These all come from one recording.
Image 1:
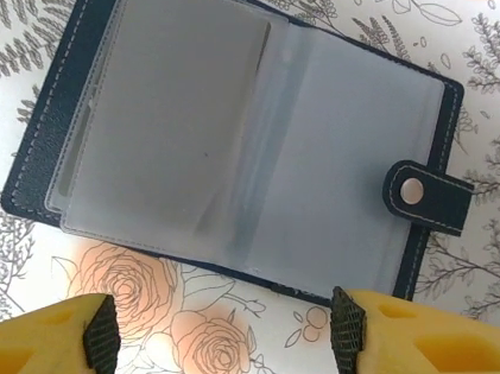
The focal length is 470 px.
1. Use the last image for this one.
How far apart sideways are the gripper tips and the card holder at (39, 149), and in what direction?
Left by 0.062 m
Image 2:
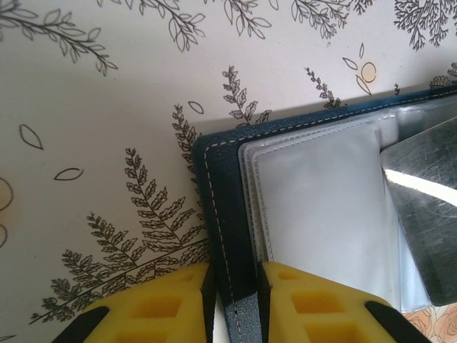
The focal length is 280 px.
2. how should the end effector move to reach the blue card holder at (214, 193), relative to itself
Left by 0.007 m, up by 0.029 m, forward by 0.004 m
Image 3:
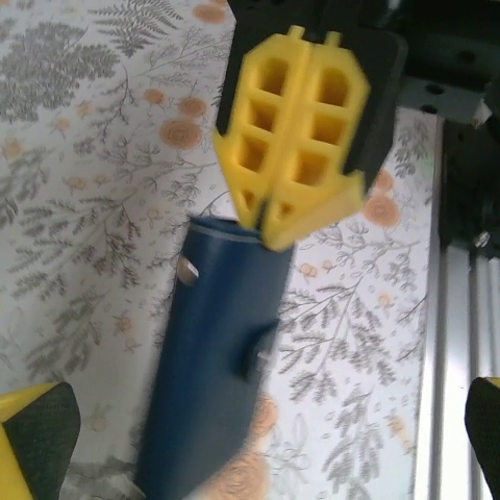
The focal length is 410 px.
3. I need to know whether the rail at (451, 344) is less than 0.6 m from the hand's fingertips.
Yes
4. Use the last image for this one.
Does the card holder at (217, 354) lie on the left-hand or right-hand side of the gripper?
Left
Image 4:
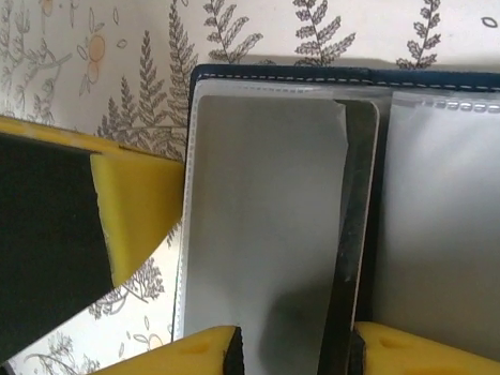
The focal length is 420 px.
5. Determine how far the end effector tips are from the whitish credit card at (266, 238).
Approx. 0.024 m
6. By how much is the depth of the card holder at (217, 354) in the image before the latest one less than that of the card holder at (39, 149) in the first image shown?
0.027 m
